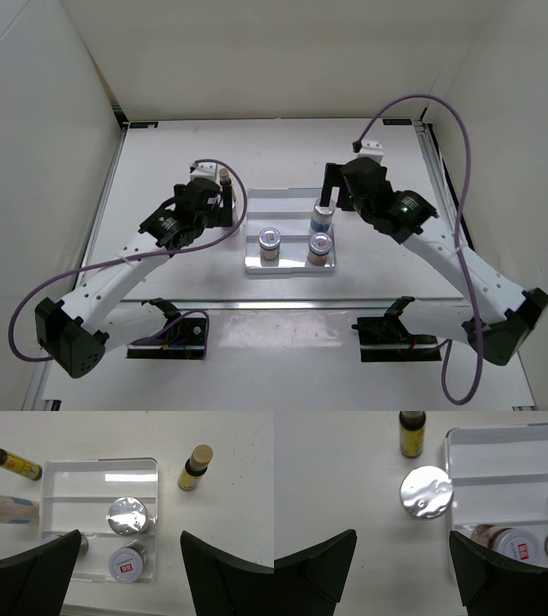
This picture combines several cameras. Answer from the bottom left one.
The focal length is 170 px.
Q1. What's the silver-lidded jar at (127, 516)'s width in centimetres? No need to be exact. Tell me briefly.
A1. Looks like 6 cm.

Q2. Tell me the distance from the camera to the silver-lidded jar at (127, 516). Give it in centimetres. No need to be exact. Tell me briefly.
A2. Close to 24 cm.

